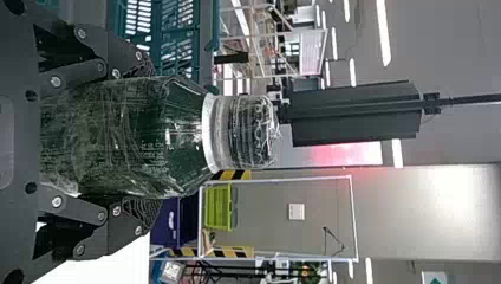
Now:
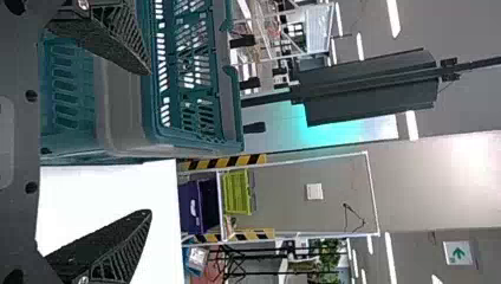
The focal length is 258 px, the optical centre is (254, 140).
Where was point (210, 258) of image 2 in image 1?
[186, 273]
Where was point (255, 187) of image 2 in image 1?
[238, 203]
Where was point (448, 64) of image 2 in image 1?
[430, 98]
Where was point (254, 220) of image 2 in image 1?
[234, 237]
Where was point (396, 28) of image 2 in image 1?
[387, 59]
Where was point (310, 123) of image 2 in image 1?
[296, 144]
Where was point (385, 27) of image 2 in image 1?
[377, 56]
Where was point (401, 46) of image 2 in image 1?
[390, 76]
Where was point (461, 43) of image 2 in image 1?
[446, 78]
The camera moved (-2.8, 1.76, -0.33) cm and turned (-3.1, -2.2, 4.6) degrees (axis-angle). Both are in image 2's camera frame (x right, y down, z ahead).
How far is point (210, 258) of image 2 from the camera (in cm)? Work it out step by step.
In image 1: (186, 273)
Lens distortion: small
Without the rotation = (186, 273) rotated by (3.1, 2.2, -4.6) degrees = (208, 259)
Disparity in x = 208 − 210 = -2 px, too small to triangulate
Depth ≈ 273.0 cm
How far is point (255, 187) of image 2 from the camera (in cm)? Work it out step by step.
In image 1: (238, 203)
Lens distortion: small
Without the rotation = (238, 203) rotated by (3.1, 2.2, -4.6) degrees = (253, 189)
Disparity in x = 253 − 255 = -2 px, too small to triangulate
Depth ≈ 220.8 cm
